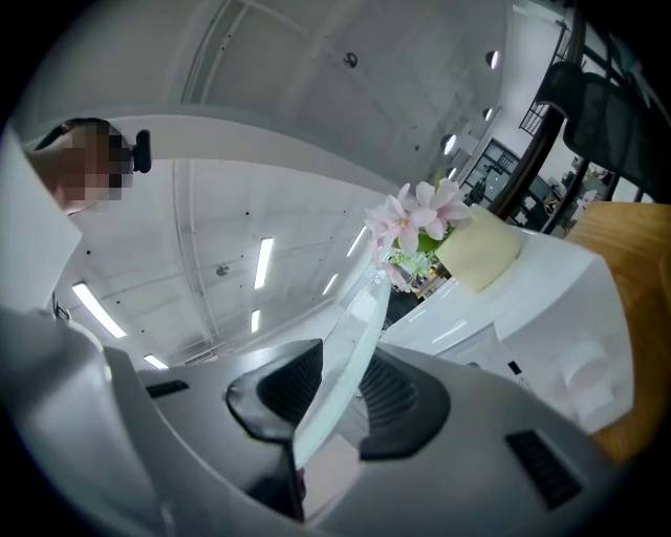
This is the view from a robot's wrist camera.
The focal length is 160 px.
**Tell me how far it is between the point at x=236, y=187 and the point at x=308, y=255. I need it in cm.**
Around 234.1 cm, point to point.

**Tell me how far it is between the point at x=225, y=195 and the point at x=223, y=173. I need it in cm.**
Around 30.8 cm, point to point.

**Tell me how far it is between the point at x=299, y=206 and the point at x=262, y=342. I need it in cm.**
Around 394.1 cm, point to point.

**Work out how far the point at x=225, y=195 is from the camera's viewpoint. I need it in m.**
1.764 m from the camera.

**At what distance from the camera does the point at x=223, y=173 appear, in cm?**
Approximately 154.9 cm.

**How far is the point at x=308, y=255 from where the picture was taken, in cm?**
Looks like 389.9 cm.

